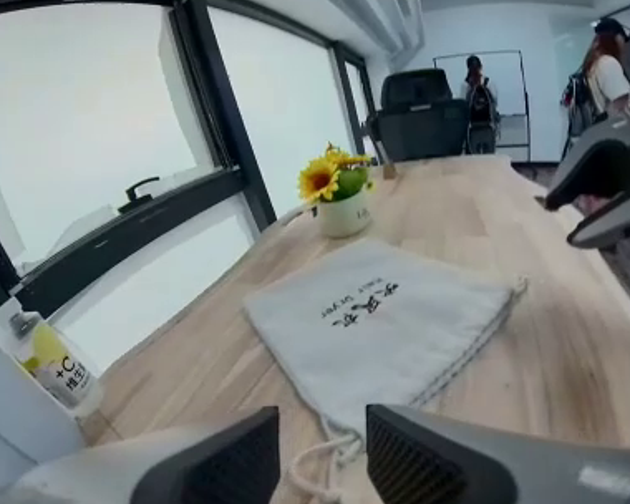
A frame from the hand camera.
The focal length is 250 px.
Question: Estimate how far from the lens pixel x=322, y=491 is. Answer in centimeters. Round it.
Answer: Pixel x=322, y=491 sits about 14cm away.

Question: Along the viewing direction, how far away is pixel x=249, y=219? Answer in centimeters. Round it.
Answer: Roughly 111cm.

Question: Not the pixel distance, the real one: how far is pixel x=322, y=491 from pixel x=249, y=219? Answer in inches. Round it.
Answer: About 42in.

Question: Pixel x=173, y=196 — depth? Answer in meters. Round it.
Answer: 0.74m from the camera.

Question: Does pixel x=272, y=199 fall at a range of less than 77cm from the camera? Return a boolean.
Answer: false

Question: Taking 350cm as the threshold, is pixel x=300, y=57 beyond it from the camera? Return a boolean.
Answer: false

